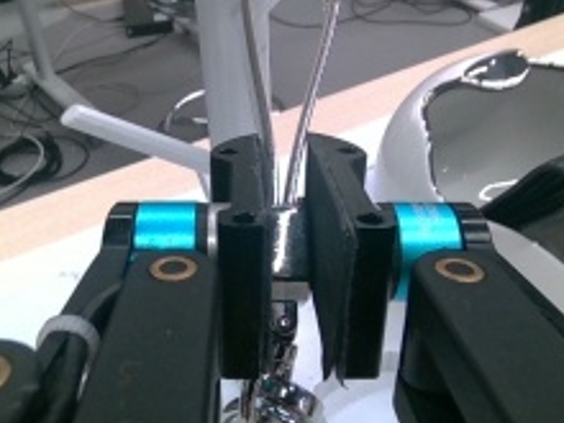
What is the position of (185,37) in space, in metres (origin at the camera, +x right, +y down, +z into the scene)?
(-0.359, -0.648, 2.013)

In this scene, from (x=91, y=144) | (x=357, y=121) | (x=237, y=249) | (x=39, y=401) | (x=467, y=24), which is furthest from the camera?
(x=467, y=24)

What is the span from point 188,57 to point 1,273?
1687mm

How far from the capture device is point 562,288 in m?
0.233

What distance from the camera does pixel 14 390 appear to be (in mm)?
54

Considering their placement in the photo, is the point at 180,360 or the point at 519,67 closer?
the point at 180,360

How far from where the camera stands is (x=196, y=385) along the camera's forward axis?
0.056 meters

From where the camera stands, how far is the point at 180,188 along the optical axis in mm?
384

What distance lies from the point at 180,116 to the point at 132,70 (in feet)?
1.117

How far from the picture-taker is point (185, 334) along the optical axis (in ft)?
0.204

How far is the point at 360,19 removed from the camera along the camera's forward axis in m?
2.181

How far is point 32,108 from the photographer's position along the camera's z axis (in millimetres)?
1661

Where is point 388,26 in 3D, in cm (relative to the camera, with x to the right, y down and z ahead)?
(40.1, -70.6, 212.5)

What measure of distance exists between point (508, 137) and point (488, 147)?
1.3cm

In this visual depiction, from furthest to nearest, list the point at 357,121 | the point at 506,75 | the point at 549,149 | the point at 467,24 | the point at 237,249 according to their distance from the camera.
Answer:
the point at 467,24 → the point at 357,121 → the point at 549,149 → the point at 506,75 → the point at 237,249

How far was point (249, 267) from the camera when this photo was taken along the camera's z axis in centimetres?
8.6

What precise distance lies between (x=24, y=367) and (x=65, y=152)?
5.155 ft

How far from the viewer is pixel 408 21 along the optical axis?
85.03 inches

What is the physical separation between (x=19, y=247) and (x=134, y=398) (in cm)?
32.5

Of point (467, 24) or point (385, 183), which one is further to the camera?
point (467, 24)

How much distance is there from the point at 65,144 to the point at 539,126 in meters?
1.446

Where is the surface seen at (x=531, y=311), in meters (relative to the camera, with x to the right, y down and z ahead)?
(0.029, 0.011, 0.067)
